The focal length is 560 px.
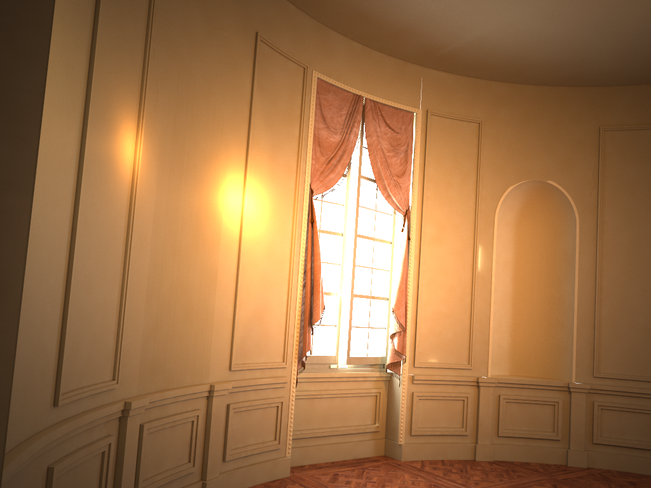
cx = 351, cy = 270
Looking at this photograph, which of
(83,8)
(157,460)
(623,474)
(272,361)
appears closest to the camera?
(83,8)

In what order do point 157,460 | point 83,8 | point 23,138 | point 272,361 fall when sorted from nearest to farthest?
point 23,138 < point 83,8 < point 157,460 < point 272,361

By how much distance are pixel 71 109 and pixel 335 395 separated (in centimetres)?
394

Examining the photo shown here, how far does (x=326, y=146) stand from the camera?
5451 mm

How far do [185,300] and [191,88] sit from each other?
149cm

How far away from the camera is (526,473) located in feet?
18.6

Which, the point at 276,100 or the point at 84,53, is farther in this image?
the point at 276,100

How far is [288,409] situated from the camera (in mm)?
5086

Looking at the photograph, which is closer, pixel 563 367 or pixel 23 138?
pixel 23 138

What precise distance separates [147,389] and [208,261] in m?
1.07

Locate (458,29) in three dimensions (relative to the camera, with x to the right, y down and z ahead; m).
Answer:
(1.03, -2.31, 5.41)

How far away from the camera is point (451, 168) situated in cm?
629

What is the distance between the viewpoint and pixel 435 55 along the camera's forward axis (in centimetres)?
597

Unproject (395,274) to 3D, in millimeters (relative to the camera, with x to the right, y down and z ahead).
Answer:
(482, 46, 6235)

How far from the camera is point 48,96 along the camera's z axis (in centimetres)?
217

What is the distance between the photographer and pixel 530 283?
6.78m

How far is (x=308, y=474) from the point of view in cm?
515

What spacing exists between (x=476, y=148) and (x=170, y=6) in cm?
378

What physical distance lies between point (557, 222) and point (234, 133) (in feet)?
13.3

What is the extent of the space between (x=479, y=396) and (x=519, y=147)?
9.39 ft

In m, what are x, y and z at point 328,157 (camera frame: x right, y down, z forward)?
(-0.22, -1.09, 5.44)

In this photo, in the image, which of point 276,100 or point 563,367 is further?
point 563,367

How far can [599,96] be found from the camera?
645cm
